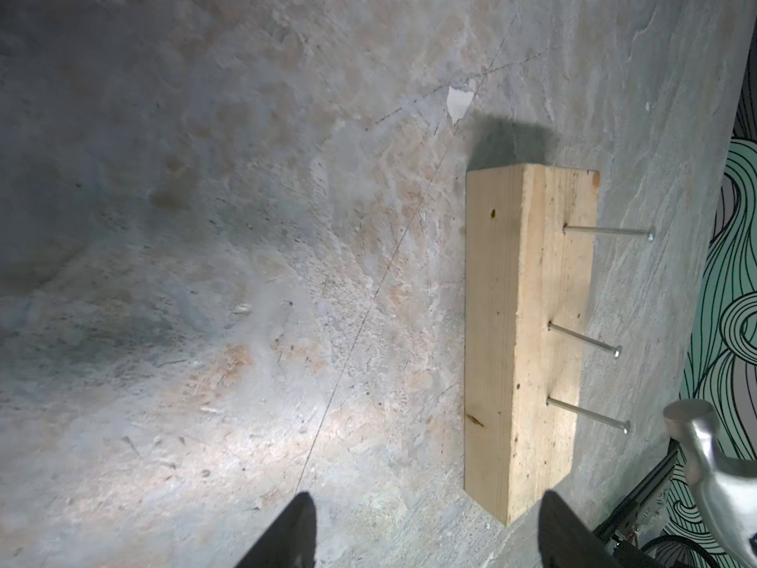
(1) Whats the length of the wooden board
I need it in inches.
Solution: 7.8
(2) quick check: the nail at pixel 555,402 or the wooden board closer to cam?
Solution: wooden board
